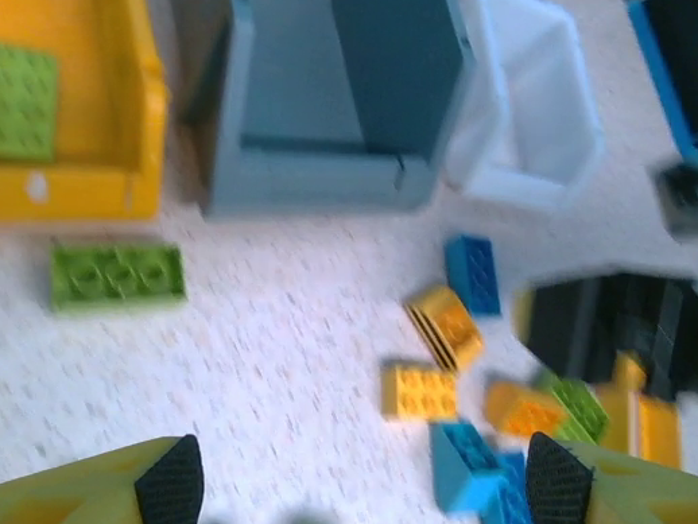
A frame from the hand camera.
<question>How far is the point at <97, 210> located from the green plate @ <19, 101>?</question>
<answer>7.1cm</answer>
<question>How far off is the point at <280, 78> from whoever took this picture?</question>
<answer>38.4cm</answer>
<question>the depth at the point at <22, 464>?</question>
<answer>24.4cm</answer>
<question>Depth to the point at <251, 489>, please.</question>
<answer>28.9cm</answer>
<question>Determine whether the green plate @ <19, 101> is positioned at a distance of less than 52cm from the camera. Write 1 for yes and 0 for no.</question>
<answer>1</answer>
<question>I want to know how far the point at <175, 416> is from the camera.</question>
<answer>28.3cm</answer>
